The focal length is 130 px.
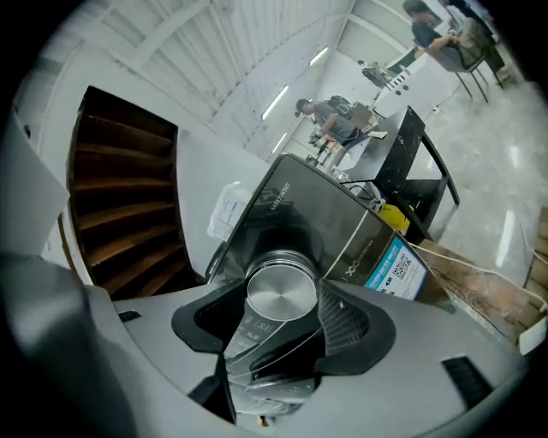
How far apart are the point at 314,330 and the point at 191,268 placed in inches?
82.53

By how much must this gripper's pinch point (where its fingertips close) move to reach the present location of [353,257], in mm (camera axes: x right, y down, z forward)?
(75, -16, 0)

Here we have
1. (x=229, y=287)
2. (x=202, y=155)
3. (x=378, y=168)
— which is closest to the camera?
(x=229, y=287)

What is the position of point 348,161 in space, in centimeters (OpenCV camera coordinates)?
(55.3, -45.1, 90.7)

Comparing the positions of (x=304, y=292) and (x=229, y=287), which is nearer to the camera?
(x=229, y=287)

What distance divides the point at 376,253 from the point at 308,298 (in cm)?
7.7

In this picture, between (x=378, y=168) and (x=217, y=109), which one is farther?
(x=217, y=109)

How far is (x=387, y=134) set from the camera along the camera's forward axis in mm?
470

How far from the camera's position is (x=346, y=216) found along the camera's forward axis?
0.105 meters

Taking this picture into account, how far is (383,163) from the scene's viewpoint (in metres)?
0.434

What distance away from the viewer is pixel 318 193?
105 millimetres

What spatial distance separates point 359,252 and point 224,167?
5.704ft

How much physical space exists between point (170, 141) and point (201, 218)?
108.3cm

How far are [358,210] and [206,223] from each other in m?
1.759

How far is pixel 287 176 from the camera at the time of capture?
0.344 ft

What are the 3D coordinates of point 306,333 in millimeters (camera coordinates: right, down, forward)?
(32, 133, 118)

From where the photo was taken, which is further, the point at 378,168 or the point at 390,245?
the point at 378,168

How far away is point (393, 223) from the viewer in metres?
0.741

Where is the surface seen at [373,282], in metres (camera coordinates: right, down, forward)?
(0.097, 0.067, 0.108)

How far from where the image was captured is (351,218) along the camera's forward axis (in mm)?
105

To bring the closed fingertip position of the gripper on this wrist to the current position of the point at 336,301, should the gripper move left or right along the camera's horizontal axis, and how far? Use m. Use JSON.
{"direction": "right", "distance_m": 0.042}

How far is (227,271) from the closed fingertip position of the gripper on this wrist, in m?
0.043

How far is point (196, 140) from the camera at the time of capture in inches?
54.88

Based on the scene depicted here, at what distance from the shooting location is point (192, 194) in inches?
57.70

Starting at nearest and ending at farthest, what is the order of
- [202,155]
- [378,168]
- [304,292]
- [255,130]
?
[304,292], [378,168], [202,155], [255,130]

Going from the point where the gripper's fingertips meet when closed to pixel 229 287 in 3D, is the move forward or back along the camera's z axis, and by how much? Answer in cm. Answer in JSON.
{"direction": "back", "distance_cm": 3.2}

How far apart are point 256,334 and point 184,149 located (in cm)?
204.6
